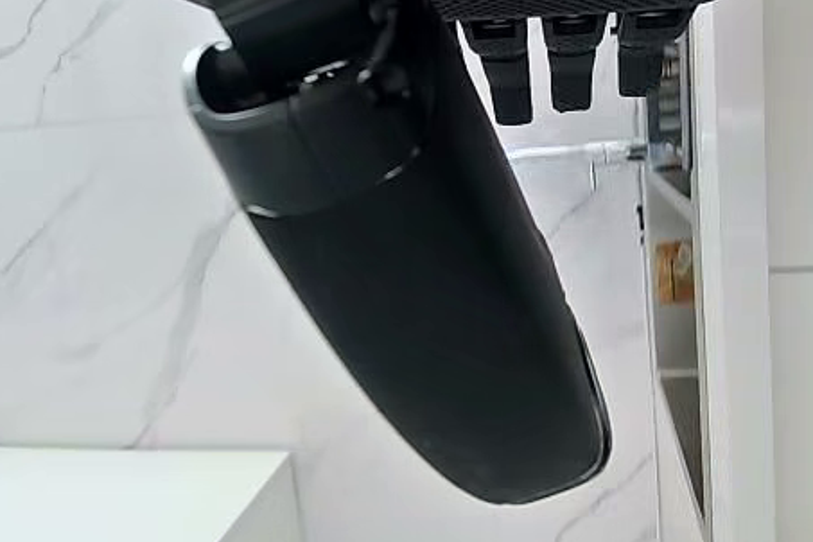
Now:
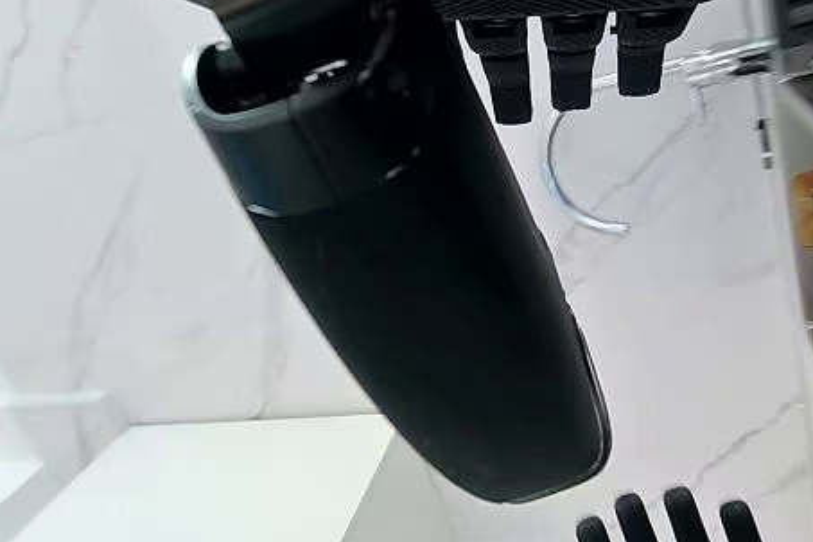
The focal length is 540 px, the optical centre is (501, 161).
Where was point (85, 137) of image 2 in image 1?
[45, 135]
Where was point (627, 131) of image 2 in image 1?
[540, 200]
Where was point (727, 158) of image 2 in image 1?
[612, 233]
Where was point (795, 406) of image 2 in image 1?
[649, 462]
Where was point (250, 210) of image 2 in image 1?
on the gripper
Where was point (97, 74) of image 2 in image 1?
[80, 81]
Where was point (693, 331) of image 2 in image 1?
hidden
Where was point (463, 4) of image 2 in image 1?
on the gripper
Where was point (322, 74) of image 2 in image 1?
on the gripper
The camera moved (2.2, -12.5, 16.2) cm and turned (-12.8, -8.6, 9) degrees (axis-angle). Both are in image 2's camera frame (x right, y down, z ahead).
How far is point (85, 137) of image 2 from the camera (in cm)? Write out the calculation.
Match in image 1: (45, 135)
Lens distortion: small
With the camera's turn undone = (45, 135) rotated by (12.8, 8.6, -9) degrees = (154, 81)
Parallax in x = 154 - 85 = 69 px
Pixels from centre = 154 - 501 = -347 px
Depth = (focal length · move right - pixels from centre · move ahead) / parallax = (540 · 2.2 - (-347) · 16.2) / 69 = (1188 - (-5621.4)) / 69 = 6809.4 / 69 = 98.7 cm
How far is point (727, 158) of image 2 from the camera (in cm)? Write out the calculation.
Match in image 1: (612, 233)
Lens distortion: small
With the camera's turn undone = (612, 233) rotated by (12.8, 8.6, -9) degrees = (700, 87)
Parallax in y = 87 - 158 = -71 px
Pixels from centre = 87 - 161 = -74 px
Depth = (focal length · move down - pixels from centre · move ahead) / parallax = (540 · (-12.5) - (-74) · 16.2) / (-71) = (-6750 - (-1198.8)) / (-71) = -5551.2 / (-71) = 78.2 cm
